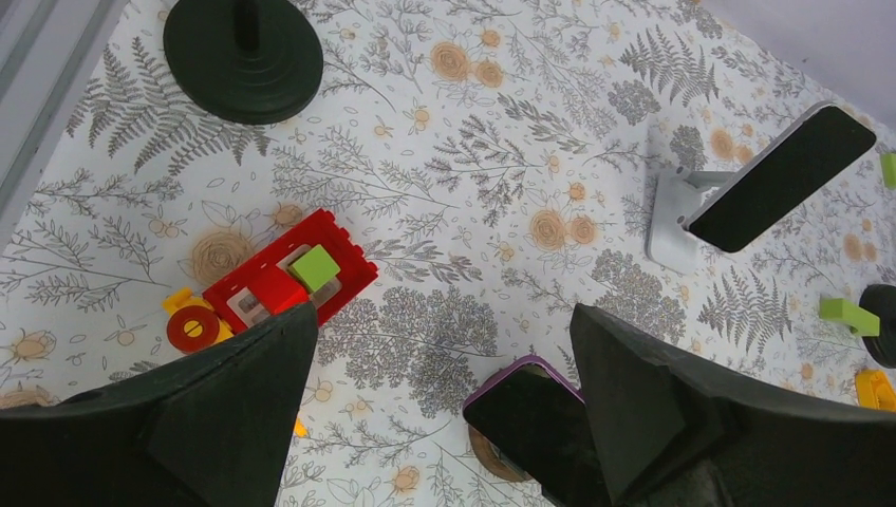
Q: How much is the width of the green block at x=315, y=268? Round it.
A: 3 cm
